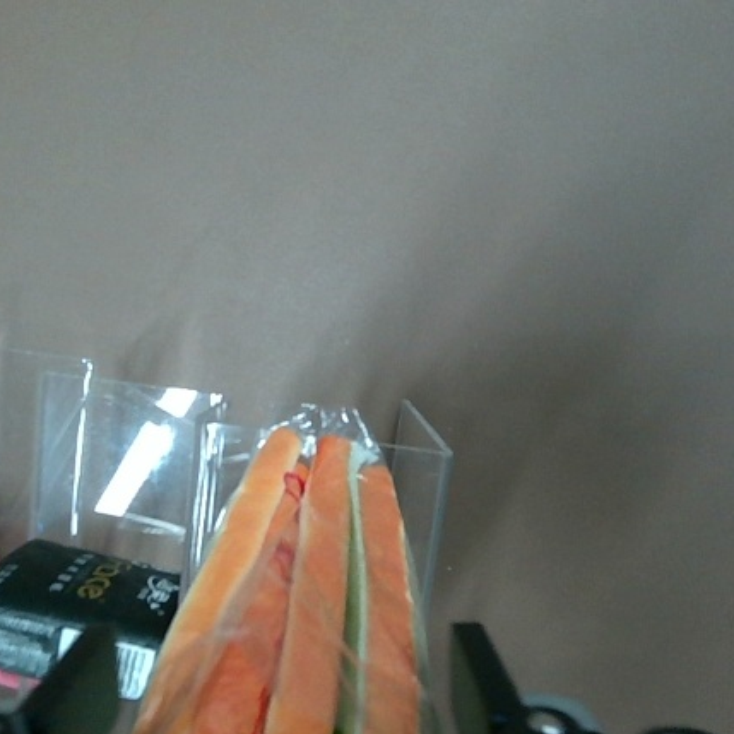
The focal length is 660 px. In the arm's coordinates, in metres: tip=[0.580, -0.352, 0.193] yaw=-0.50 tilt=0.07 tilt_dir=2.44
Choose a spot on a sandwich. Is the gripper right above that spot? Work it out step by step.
Sandwich: pixel (307, 651)
Going straight down, the gripper lands at: (289, 638)
Offset right in the picture ≈ 0.007 m
Offset up in the picture ≈ 0.008 m
Picture right, in the arm's axes = (cos(yaw), sin(yaw)) = (cos(-0.50), sin(-0.50)) = (0.878, -0.479)
Picture up, in the arm's axes = (-sin(yaw), cos(yaw)) = (0.479, 0.878)
Move = offset right · picture right + offset up · picture up = 0.007 · (0.878, -0.479) + 0.008 · (0.479, 0.878) = (0.010, 0.004) m
Target = tip + move = (0.580, -0.352) + (0.010, 0.004) = (0.590, -0.348) m
Length of the move = √(0.010² + 0.004²) = 0.011 m
Lined up (within 0.02 m)? 0.011 < 0.02, so yes
